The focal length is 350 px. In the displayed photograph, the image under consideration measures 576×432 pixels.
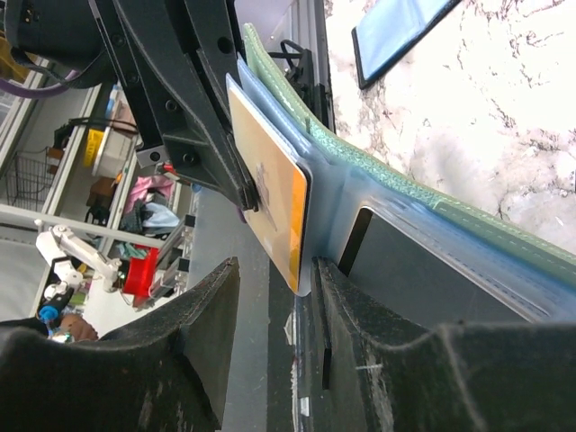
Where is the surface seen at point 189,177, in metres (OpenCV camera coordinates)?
(-0.058, -0.023, 0.201)

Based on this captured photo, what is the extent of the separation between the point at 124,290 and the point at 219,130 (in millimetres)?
1017

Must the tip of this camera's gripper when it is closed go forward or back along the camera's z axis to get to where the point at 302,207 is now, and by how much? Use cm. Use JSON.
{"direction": "back", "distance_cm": 3.4}

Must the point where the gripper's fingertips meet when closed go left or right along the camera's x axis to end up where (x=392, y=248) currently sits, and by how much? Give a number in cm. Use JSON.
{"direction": "right", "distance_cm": 3.6}

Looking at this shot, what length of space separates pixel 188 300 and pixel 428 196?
0.070 metres

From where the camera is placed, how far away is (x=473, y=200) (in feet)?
0.793

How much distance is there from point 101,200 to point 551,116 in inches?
96.79

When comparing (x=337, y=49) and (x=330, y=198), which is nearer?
(x=330, y=198)

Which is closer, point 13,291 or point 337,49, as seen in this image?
point 337,49

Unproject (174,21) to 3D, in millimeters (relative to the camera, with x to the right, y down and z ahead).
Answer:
(-56, -95, 168)

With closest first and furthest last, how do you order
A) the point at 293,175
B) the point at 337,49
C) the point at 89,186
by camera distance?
the point at 293,175 → the point at 337,49 → the point at 89,186

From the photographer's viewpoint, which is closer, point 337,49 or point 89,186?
point 337,49

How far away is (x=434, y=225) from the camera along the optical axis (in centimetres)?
9.2

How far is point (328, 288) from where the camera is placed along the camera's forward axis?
0.107 meters

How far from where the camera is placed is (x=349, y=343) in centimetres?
6.7

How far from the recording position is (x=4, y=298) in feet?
6.961

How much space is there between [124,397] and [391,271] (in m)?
0.081

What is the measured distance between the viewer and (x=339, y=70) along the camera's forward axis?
452 mm

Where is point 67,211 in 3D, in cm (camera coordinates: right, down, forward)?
(-138.0, -4.7, 215.4)

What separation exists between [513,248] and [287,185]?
0.067 m

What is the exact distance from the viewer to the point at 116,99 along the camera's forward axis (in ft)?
7.665

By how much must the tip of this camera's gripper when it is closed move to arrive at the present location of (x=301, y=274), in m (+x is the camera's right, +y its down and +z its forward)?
(0.010, 0.004, 0.000)

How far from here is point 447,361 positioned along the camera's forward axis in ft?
0.105

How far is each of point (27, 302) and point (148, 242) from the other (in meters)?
0.939

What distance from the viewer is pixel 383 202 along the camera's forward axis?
0.098 meters

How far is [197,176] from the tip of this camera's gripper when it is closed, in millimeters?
81

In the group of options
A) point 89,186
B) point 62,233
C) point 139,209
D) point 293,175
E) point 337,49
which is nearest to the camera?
point 293,175
